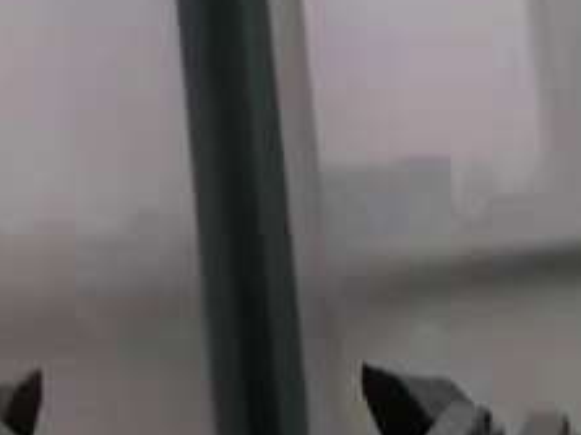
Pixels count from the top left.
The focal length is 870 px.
pixel 149,238 camera range (cm): 87.6
Euclidean distance pixel 84,261 to pixel 113,407 (cm): 15.2
camera range to pixel 87,76 (cm): 88.0
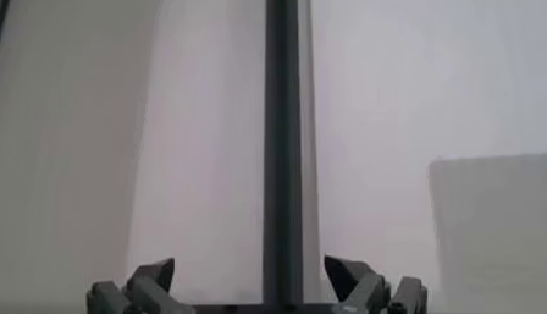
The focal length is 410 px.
pixel 138,253 camera range (cm): 107.0
Euclidean distance pixel 110,76 to pixel 519,291 (cm): 119.3
camera range to pixel 519,291 (cm): 85.6
